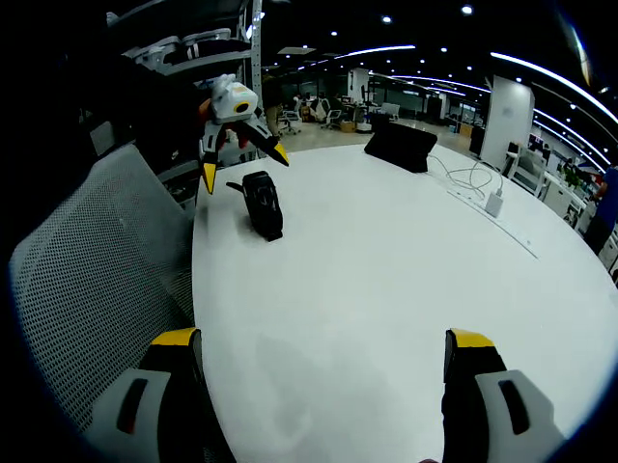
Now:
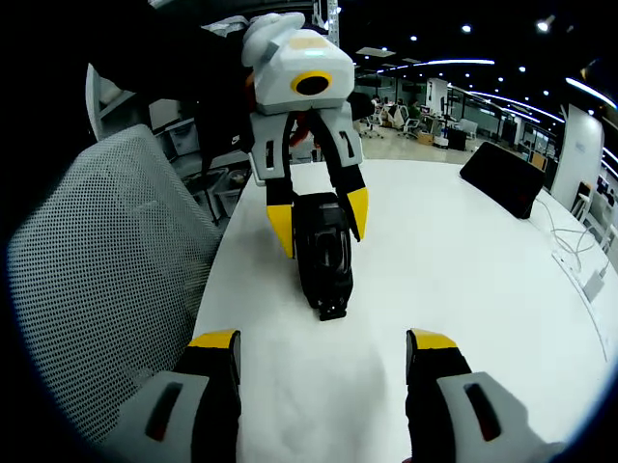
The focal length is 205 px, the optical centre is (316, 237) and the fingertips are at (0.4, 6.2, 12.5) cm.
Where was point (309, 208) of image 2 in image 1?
[250, 179]
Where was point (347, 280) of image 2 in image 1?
[278, 215]
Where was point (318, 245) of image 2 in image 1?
[259, 195]
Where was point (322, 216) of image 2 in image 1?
[258, 181]
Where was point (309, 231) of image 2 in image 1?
[253, 191]
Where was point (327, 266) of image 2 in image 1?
[265, 205]
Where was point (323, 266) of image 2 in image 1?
[263, 205]
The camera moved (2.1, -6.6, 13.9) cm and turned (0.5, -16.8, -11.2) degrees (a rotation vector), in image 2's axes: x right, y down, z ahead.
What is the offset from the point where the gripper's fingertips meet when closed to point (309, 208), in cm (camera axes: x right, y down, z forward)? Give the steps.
In image 1: (250, 179)
Lens distortion: too large to triangulate
Estimated depth: about 16.1 cm
Right of the camera = (x - centre x) * depth / focal length = (309 - 316) * 16.1 / 205 = -0.5 cm
Down from the camera = (y - centre y) * depth / focal length = (208 - 237) * 16.1 / 205 = -2.3 cm
Offset = (right, down, depth) - fingertips = (-0.5, -2.3, 16.1) - (0.4, 6.2, 12.5) = (-0.9, -8.5, 3.6) cm
Between the fingers? no
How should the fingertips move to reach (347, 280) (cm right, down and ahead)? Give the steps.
In image 1: (278, 215)
Lens distortion: small
Corrected for the turn = (278, 215) rotated by (-0.5, 16.8, 11.2) degrees = (343, 216)
Parallax in y = 216 - 280 = -64 px
Pixels from centre = 216 - 237 = -21 px
Depth = (focal length * move down - pixels from centre * move ahead) / parallax = (205 * (-6.6) - (-21) * 13.9) / (-64) = (-1353 - (-291.9)) / (-64) = -1061.1 / (-64) = 16.6 cm
Right of the camera = (x - centre x) * depth / focal length = (347 - 316) * 16.6 / 205 = 2.5 cm
Down from the camera = (y - centre y) * depth / focal length = (280 - 237) * 16.6 / 205 = 3.5 cm
Offset = (right, down, depth) - fingertips = (2.5, 3.5, 16.6) - (0.4, 6.2, 12.5) = (2.1, -2.7, 4.1) cm
Between the fingers? no
